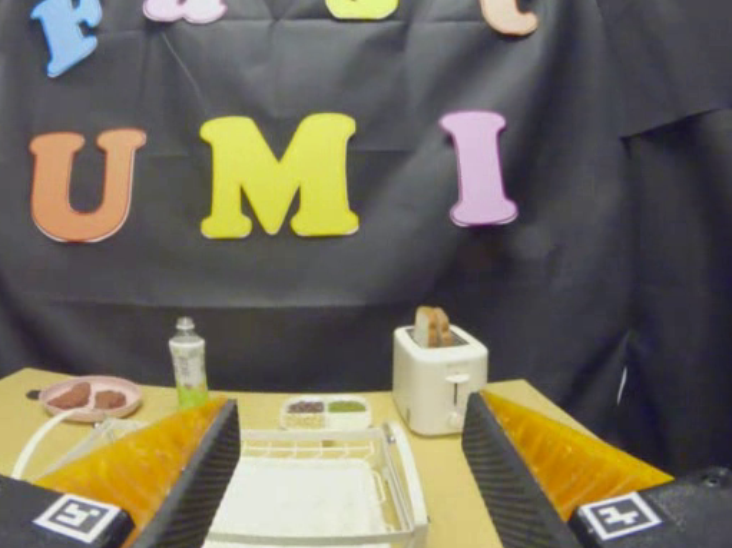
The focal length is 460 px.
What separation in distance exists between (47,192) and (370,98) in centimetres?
81.6

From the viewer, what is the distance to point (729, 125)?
0.627 meters

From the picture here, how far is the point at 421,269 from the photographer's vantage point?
40.69 inches

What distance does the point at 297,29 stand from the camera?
37.89 inches

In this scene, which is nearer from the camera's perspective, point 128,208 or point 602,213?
point 128,208

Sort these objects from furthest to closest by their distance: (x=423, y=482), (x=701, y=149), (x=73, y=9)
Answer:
(x=73, y=9), (x=701, y=149), (x=423, y=482)

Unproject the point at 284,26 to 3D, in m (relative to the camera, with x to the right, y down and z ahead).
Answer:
(-0.199, -0.685, 0.957)

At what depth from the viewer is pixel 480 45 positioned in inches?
40.32

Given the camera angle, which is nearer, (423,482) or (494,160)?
(423,482)

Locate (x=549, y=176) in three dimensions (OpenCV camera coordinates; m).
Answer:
(0.459, -0.267, 1.062)

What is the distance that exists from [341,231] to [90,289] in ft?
1.970

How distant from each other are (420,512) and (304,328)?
0.680m

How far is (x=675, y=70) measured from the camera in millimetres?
751

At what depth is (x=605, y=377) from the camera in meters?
1.078

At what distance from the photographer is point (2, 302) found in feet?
2.869

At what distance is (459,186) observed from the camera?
1037 mm

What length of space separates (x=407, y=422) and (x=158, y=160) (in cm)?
80.9

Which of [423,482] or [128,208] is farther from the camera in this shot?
[128,208]

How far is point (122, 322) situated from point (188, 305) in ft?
0.553

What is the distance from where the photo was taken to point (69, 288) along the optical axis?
0.908m

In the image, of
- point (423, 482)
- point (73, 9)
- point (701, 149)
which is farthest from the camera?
point (73, 9)

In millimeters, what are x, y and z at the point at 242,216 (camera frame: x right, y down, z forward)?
(-269, -140, 979)

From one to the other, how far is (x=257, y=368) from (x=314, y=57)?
836mm
